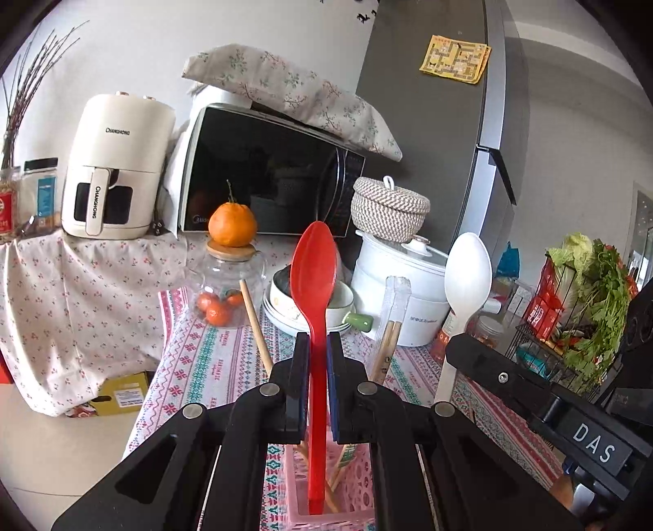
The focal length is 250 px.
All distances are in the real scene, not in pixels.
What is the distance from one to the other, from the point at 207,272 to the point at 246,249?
73 millimetres

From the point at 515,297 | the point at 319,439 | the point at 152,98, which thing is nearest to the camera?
the point at 319,439

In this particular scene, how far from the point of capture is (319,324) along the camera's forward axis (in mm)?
119

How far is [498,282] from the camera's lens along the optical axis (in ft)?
7.22

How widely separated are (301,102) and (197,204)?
0.981ft

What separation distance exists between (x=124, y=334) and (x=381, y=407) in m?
0.60

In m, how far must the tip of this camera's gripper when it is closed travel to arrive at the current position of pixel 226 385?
0.22

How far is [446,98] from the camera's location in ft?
1.92

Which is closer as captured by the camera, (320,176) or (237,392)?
(237,392)

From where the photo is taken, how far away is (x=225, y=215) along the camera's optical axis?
36.1cm

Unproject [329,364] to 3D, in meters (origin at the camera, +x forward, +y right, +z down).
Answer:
(0.093, 0.004, 0.034)

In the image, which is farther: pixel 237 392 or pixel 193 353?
pixel 193 353

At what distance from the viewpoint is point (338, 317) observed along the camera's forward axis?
1.352ft

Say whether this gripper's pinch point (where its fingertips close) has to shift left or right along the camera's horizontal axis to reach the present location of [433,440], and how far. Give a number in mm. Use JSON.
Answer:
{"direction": "right", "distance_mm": 33}

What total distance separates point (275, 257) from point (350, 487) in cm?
55.3

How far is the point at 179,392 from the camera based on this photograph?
244 millimetres

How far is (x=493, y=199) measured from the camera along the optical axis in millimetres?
589

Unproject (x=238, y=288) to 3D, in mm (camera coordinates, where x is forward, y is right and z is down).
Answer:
(460, -153, 25)

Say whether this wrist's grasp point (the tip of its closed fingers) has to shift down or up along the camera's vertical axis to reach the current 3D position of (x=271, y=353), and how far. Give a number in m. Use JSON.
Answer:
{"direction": "down", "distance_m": 0.084}

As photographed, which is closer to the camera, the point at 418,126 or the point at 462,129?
the point at 462,129

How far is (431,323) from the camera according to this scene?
1.449 feet

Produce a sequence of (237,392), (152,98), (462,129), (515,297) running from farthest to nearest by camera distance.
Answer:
(515,297), (462,129), (152,98), (237,392)

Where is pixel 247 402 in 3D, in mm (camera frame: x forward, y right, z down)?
(68, -22, 39)

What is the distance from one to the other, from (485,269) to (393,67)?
102.4 cm

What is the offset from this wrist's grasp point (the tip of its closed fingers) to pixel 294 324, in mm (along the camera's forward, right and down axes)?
(267, -40, 43)

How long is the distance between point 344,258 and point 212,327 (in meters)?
0.52

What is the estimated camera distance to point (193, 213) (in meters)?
0.42
